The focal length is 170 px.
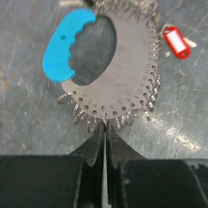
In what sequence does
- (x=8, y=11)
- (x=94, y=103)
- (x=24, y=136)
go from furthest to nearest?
(x=8, y=11) > (x=24, y=136) > (x=94, y=103)

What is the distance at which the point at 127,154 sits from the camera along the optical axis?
0.267ft

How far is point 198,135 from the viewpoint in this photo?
0.700ft

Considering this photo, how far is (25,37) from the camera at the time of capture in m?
0.222

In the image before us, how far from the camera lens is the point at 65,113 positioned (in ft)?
0.691

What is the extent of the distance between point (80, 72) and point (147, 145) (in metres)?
0.125

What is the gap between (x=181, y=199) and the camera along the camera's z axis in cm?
2.8

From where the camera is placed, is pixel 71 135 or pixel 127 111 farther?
pixel 71 135

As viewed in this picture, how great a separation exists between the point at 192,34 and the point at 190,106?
102 mm

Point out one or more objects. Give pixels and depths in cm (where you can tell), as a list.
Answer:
- keyring (133, 65)
- cyan grip (64, 47): 18.9 cm

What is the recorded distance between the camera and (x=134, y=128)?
8.32 inches

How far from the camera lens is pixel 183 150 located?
0.689ft

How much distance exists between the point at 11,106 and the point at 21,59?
0.062m

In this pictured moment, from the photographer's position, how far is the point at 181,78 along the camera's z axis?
223mm

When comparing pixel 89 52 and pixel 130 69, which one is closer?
pixel 130 69

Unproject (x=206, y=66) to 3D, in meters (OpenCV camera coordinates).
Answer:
(0.140, -0.052, 0.227)

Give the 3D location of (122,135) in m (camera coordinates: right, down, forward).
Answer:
(0.022, 0.039, 0.209)

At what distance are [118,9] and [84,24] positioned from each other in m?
0.053
